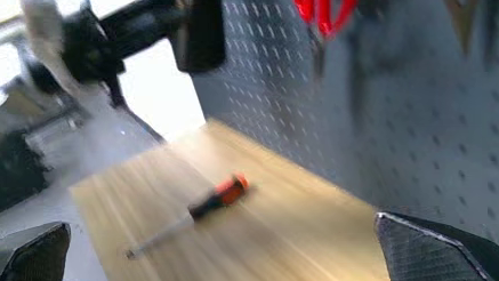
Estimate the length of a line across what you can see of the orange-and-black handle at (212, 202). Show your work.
True size ≈ 8.8 cm
Edges: (191, 216), (247, 180)
Size in pixels = √((247 - 191)² + (216 - 180)²) = 67 px
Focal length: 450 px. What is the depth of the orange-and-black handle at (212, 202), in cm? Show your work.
Depth = focal length · true size / size in pixels = 450 · 8.8 / 67 = 59.1 cm
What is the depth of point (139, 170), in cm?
74.5
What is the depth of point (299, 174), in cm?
57.0
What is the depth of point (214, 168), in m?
0.667
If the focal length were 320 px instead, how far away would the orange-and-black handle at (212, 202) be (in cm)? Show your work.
Depth = focal length · true size / size in pixels = 320 · 8.8 / 67 = 42.0 cm
